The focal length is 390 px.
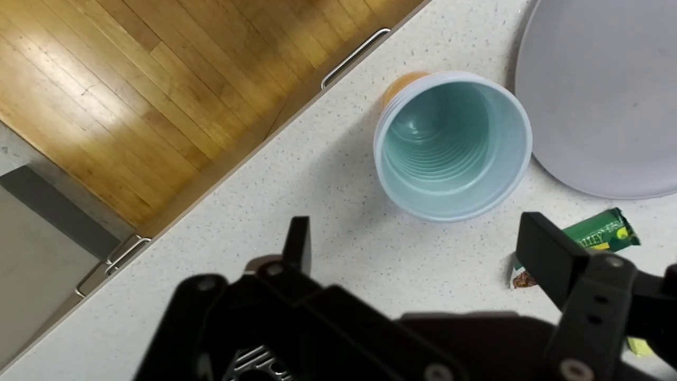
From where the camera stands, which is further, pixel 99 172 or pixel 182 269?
pixel 99 172

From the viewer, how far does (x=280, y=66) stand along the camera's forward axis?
1.146 meters

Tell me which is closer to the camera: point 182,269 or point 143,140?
point 182,269

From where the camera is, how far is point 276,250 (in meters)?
0.426

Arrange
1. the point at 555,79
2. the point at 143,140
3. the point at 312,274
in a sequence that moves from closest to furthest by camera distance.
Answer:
1. the point at 555,79
2. the point at 312,274
3. the point at 143,140

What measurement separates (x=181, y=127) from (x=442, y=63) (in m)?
1.076

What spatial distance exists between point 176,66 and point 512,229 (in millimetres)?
1085

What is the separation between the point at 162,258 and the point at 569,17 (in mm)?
462

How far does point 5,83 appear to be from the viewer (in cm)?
118.3

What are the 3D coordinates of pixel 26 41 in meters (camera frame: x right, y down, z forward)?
(-0.916, -0.435, 1.129)

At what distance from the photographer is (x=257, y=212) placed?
407 millimetres

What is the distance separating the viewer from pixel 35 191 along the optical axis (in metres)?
1.291

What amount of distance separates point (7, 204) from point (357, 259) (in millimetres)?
1305

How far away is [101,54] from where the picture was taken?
1146mm

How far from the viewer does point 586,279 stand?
100mm

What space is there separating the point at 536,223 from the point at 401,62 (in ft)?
0.774

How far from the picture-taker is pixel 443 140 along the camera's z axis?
333 millimetres

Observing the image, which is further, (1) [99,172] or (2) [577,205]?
(1) [99,172]

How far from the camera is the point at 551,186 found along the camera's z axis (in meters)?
0.385

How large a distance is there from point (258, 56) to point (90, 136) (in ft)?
2.045

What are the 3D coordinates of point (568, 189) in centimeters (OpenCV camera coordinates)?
(22.7, -0.1, 38.7)

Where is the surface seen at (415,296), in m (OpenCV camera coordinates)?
(0.086, 0.122, 0.447)

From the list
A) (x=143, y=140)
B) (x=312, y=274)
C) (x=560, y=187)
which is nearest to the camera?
(x=560, y=187)
